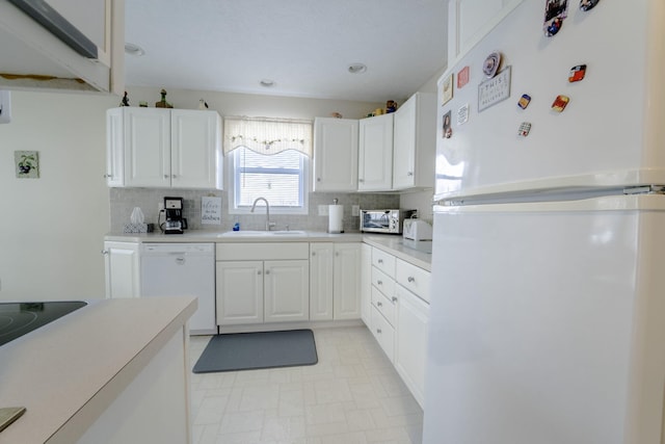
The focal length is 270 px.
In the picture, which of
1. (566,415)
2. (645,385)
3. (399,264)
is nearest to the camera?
(645,385)

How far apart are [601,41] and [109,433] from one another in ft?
3.65

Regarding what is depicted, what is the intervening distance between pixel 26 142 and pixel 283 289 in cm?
291

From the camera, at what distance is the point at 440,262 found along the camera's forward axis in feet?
3.27

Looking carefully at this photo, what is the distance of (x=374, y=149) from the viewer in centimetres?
271

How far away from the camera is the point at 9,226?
2.66m

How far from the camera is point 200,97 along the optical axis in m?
2.87

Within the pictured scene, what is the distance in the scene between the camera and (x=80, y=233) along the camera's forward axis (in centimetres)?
277

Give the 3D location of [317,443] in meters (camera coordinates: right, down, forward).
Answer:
(-0.08, 1.11, 1.35)

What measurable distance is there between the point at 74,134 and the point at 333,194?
2.68 metres

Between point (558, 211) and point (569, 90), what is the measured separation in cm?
24

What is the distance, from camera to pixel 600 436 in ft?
1.56

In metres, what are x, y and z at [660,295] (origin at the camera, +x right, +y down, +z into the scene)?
(0.51, 0.11, 0.42)

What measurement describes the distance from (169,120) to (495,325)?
2.96m

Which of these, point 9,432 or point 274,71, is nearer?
point 9,432

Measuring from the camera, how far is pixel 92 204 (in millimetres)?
2773

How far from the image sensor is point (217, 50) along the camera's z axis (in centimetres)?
213

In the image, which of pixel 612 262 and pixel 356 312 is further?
pixel 356 312

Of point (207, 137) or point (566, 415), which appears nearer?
point (566, 415)

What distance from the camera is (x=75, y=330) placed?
23.8 inches

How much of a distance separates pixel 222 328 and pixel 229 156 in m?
1.75

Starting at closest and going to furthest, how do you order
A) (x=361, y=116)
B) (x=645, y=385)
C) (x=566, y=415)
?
1. (x=645, y=385)
2. (x=566, y=415)
3. (x=361, y=116)

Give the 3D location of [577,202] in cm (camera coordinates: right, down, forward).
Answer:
(47, -4, 52)
